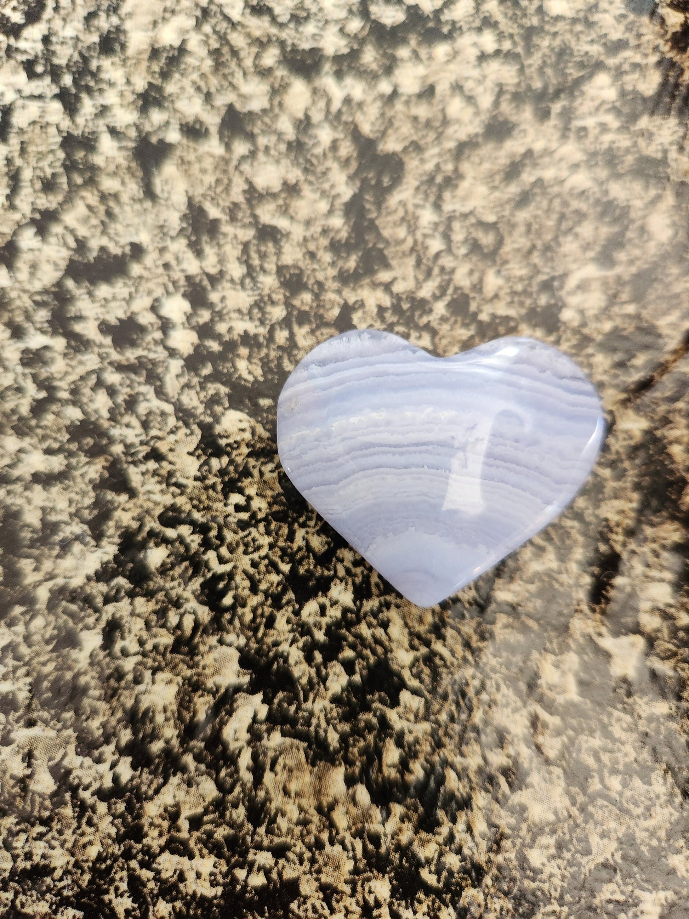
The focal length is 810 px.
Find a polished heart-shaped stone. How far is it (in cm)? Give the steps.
Position in the image: (437, 451)
Edge pixels: (277, 448), (597, 451)
Size in the image = √((597 - 277)² + (451 - 448)²) = 320 px
Actual size ≈ 4.2 cm
Distance = focal length × actual size / size in the image = 810 × 4.2 / 320 = 10.6 cm
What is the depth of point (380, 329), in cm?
11.2
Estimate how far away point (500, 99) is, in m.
0.11
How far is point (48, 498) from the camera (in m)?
0.10
